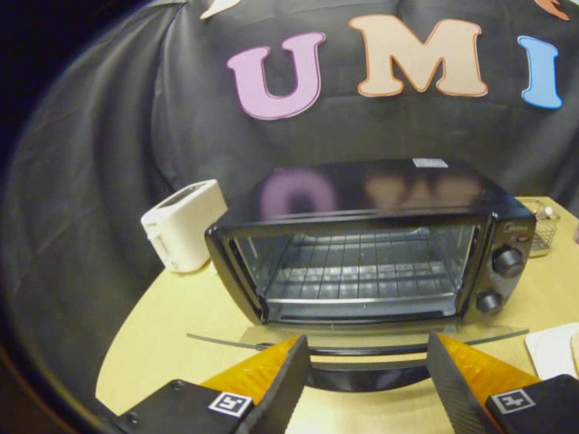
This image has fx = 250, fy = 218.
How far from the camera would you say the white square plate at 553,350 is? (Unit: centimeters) 13.4 centimeters
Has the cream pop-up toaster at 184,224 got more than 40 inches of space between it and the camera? No
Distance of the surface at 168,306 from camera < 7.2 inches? No
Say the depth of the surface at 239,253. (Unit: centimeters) 27.1 centimeters
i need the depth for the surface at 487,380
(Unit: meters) 0.055 meters
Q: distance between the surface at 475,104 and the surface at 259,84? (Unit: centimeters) 61.0 centimeters
